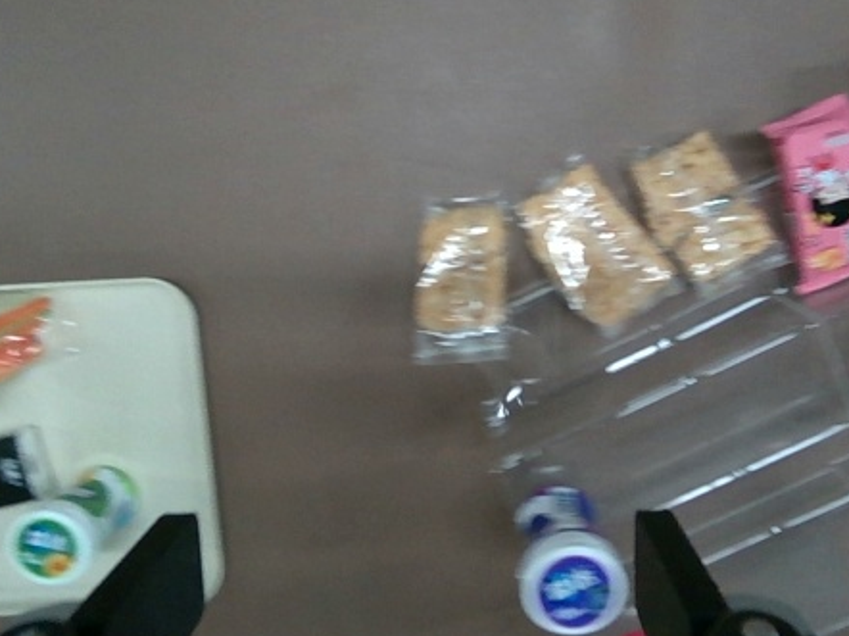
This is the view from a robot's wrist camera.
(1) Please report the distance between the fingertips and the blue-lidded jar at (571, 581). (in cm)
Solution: The blue-lidded jar at (571, 581) is 28.7 centimetres away.
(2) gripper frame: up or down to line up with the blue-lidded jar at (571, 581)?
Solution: You'd move down.
